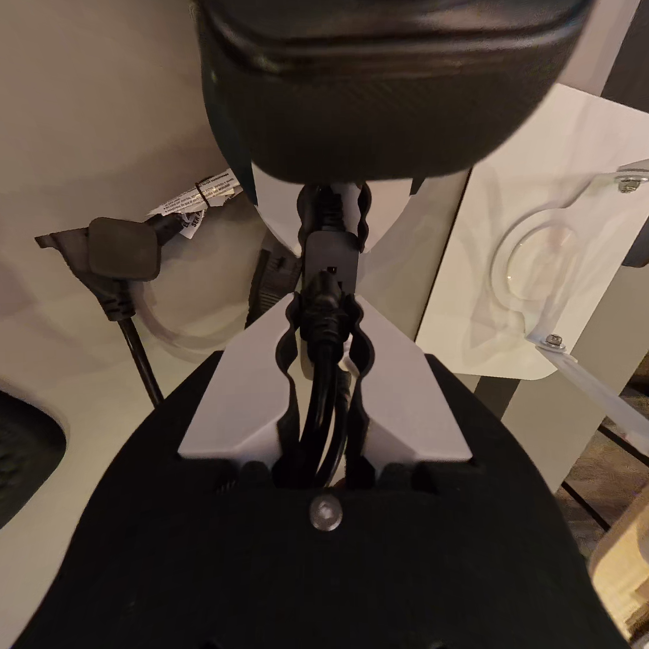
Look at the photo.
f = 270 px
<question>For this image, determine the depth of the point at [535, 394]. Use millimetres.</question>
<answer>Roughly 297 millimetres</answer>
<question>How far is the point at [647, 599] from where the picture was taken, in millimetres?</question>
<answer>Roughly 125 millimetres</answer>
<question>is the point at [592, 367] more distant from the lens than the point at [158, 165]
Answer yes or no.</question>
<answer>Yes</answer>
